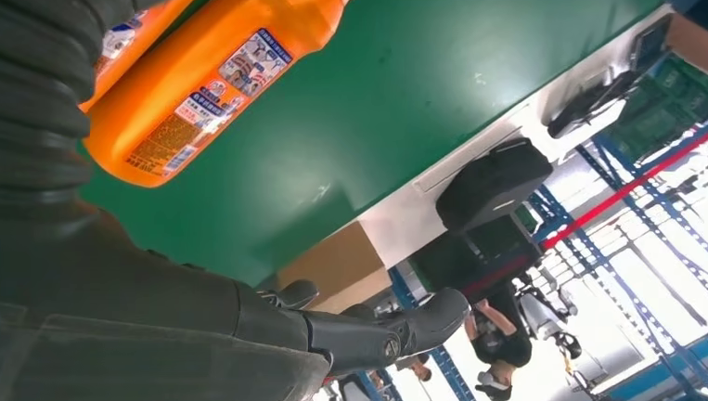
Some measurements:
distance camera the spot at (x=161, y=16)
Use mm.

269 millimetres

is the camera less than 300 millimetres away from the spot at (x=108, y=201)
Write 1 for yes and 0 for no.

0

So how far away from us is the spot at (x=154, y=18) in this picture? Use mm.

267 millimetres

